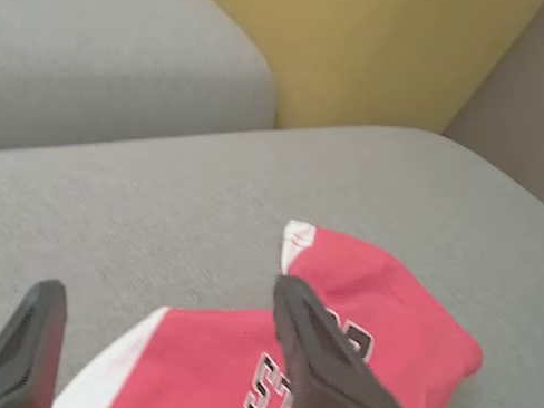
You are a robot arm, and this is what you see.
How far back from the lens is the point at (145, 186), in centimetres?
37.3 centimetres

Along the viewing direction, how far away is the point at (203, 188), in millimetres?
397 millimetres

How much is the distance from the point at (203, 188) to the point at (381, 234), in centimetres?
14.4 centimetres

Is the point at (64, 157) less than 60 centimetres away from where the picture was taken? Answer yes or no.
yes

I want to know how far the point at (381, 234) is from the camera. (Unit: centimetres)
44.1 centimetres

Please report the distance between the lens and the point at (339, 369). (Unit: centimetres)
8.3 centimetres

